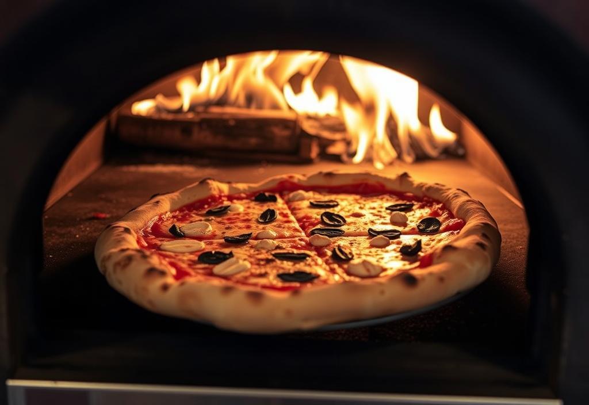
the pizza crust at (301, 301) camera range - 0.71 metres
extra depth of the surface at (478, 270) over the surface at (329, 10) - 0.12 metres
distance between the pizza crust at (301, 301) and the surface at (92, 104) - 0.18 metres
